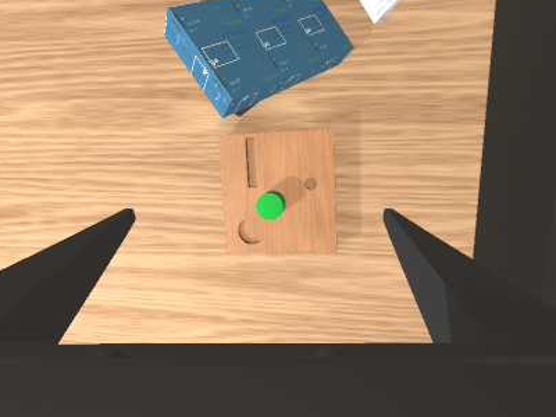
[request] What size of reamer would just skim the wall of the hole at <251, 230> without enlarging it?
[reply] roughly 3.8 centimeters
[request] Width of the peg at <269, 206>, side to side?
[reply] roughly 3.5 centimeters
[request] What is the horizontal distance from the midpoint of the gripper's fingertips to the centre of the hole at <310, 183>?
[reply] roughly 1.5 centimeters
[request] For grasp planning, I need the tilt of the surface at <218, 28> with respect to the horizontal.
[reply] roughly 40 degrees
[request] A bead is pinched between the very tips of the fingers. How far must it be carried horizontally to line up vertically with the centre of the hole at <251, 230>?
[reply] roughly 10.4 centimeters
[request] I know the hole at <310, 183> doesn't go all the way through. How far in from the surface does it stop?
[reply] roughly 1.3 centimeters
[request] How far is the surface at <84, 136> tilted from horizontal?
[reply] roughly 0 degrees
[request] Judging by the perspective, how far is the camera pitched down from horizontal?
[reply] roughly 78 degrees
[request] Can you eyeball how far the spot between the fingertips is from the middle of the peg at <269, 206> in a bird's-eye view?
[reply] roughly 5.5 centimeters
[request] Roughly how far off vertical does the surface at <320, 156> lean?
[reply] roughly 90 degrees
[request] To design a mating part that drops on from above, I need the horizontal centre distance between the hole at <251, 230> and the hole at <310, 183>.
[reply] roughly 10.6 centimeters
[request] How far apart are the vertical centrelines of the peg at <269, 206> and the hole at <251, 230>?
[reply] roughly 5.0 centimeters
